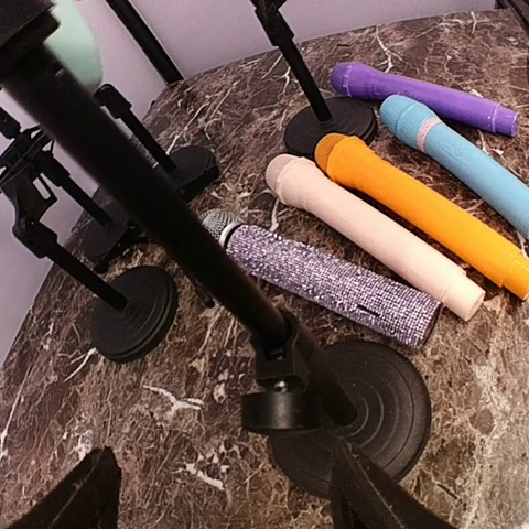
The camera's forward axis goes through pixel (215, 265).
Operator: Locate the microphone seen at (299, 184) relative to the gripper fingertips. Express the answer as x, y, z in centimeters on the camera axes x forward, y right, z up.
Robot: 23.8, 7.3, 12.7
